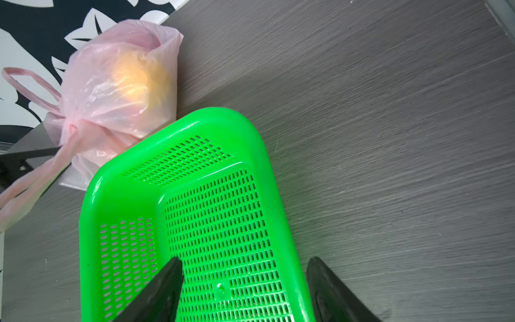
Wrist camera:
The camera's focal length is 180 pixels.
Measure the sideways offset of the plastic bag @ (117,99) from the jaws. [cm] Should be 18.4 cm left.
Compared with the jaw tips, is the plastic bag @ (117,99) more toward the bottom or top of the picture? The plastic bag @ (117,99) is nearer the top of the picture than the jaw tips.
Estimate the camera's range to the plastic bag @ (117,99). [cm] Somewhere near 24.7 cm.
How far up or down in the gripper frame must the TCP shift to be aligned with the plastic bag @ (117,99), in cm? I'd say 4.9 cm up.
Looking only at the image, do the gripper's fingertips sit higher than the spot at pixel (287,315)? Yes.
